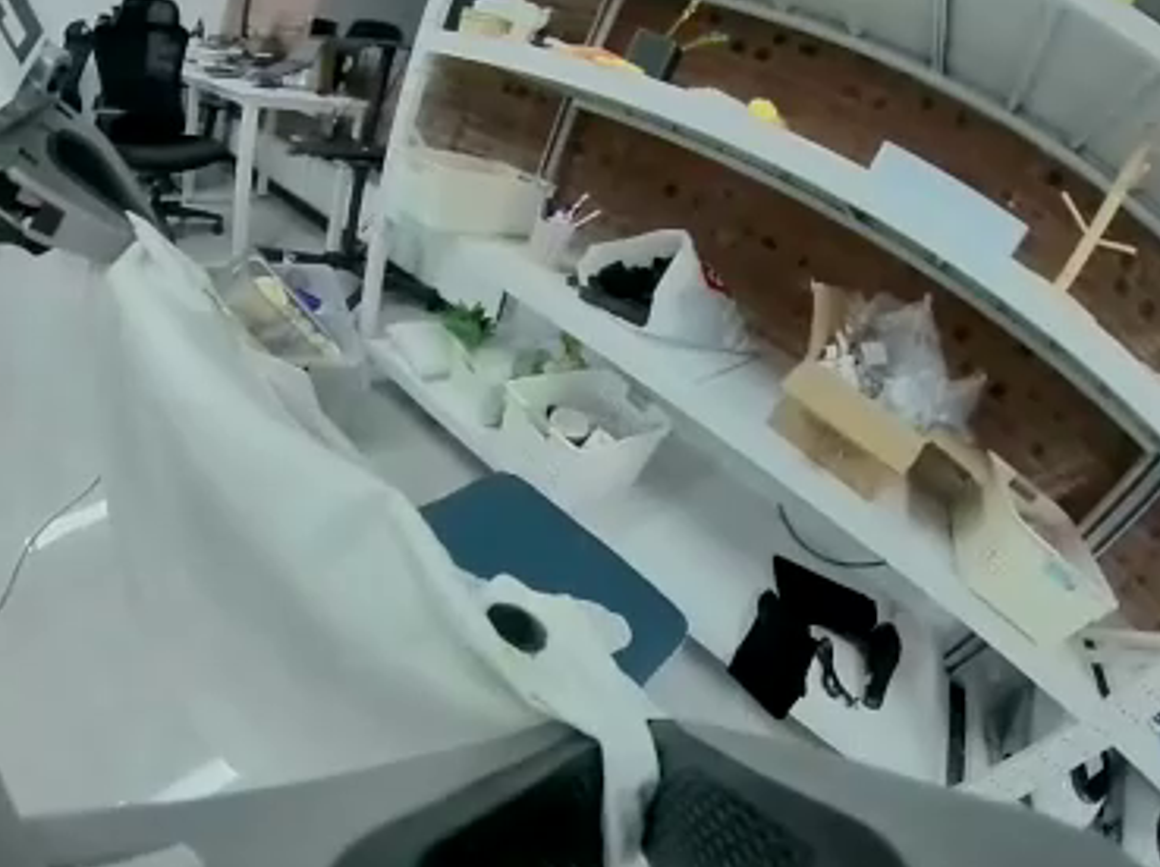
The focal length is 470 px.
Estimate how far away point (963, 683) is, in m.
1.192
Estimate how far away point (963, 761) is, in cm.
97.2
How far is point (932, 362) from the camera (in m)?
0.741
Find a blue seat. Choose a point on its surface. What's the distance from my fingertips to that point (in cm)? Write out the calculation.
Where the fingertips would meet: pixel (608, 712), depth ≈ 10.7 cm
Blue seat: pixel (557, 570), depth ≈ 63.9 cm
Ahead = object depth - fingertip depth = 63.9 - 10.7 = 53.2 cm
Right of the fingertips ≈ -10.3 cm
Down from the fingertips ≈ 5.7 cm
Distance = sqrt(ahead^2 + right^2 + down^2) = sqrt(53.2^2 + (-10.3)^2 + 5.7^2) = 54.5 cm
